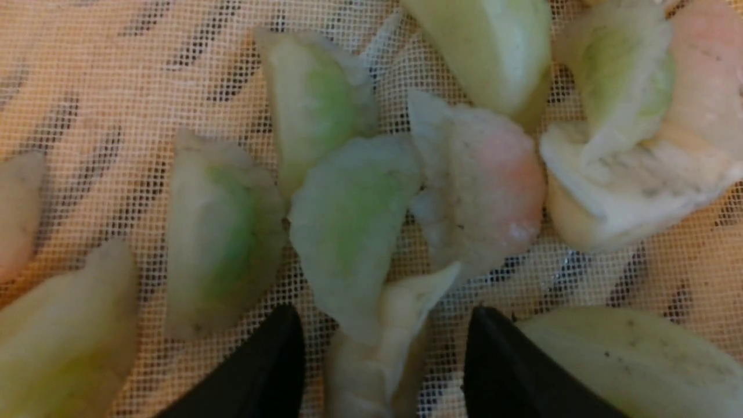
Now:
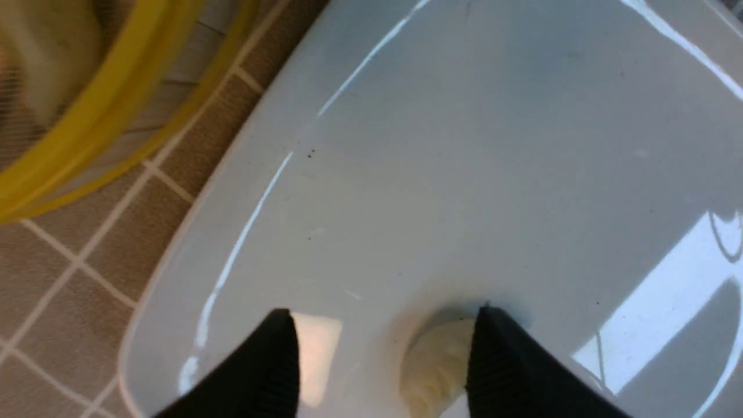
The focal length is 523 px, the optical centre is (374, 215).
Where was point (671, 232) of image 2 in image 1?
out of view
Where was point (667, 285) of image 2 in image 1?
out of view
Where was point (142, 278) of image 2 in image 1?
out of view
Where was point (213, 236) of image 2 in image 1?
out of view
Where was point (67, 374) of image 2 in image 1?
out of view
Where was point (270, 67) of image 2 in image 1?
out of view
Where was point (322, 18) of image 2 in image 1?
out of view
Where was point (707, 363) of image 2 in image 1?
out of view
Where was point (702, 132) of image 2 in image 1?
out of view
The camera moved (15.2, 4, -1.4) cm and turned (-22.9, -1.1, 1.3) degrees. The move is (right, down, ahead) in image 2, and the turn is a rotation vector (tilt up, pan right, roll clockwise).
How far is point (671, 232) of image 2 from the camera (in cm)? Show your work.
Same point in image 1: out of view, so can't triangulate
Estimated depth ≈ 19.4 cm
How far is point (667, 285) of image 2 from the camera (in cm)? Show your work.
Same point in image 1: out of view, so can't triangulate
Estimated depth ≈ 19.9 cm
